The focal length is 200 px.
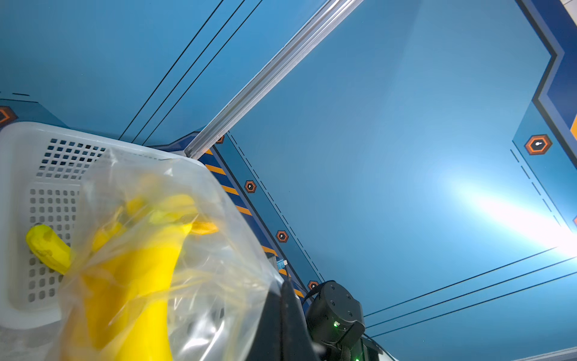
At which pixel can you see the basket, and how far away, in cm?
(47, 162), 34.5 cm

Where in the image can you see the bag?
(206, 244)

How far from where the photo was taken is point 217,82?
52.6 cm

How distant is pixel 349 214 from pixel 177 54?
1.870ft

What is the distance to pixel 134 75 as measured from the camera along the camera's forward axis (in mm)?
357

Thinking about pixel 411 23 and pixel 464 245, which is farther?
pixel 464 245

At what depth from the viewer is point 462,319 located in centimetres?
57.2

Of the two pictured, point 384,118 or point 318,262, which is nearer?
point 384,118

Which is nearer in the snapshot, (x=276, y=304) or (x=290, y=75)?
(x=276, y=304)

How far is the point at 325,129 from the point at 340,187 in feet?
0.559

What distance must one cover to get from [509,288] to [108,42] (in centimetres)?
97.5

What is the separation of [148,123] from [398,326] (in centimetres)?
89.9

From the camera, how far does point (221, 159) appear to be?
0.729 meters

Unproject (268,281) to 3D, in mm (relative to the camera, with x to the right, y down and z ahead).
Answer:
(-15, 104, 216)

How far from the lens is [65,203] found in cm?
36.2

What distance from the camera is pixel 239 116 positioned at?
667 mm

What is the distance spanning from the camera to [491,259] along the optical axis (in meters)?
0.525

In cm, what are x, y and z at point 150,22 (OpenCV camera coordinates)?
(-19.3, -21.2, 29.6)

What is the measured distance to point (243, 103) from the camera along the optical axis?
637mm
